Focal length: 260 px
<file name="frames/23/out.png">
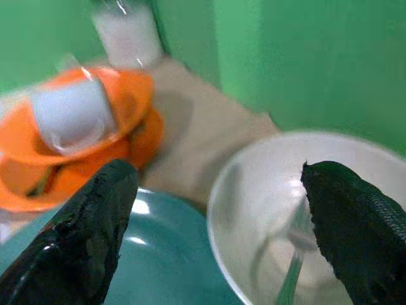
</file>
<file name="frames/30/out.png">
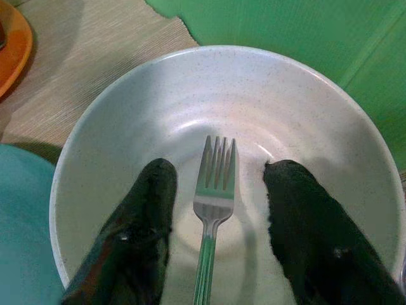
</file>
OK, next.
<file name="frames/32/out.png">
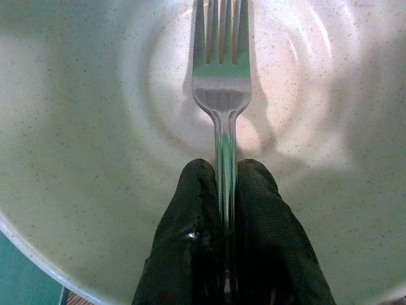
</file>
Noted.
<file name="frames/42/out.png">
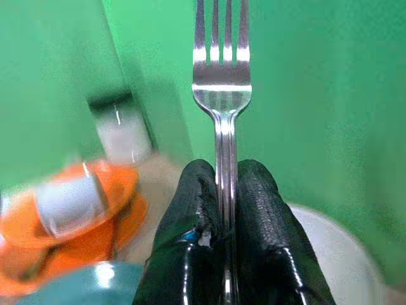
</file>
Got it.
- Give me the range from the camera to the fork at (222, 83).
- approximately 4.3 inches
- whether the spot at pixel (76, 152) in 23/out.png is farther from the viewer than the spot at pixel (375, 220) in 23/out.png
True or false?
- true
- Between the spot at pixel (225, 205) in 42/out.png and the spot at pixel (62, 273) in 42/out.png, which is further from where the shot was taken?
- the spot at pixel (62, 273) in 42/out.png
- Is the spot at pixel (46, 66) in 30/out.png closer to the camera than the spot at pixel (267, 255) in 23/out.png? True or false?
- false
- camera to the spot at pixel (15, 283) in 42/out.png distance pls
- approximately 12.5 inches
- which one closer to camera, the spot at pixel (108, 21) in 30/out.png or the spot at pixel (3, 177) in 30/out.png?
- the spot at pixel (3, 177) in 30/out.png
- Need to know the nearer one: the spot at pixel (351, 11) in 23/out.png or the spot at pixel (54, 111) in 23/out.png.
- the spot at pixel (351, 11) in 23/out.png
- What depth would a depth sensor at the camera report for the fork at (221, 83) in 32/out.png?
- approximately 4.0 inches
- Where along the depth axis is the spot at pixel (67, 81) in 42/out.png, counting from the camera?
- approximately 21.4 inches
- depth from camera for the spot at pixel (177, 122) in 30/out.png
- approximately 6.3 inches
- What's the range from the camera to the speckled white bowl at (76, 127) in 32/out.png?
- approximately 4.3 inches
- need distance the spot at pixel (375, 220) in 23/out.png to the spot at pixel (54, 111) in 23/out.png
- approximately 10.7 inches
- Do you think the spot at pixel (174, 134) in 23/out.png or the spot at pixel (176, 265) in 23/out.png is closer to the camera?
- the spot at pixel (176, 265) in 23/out.png
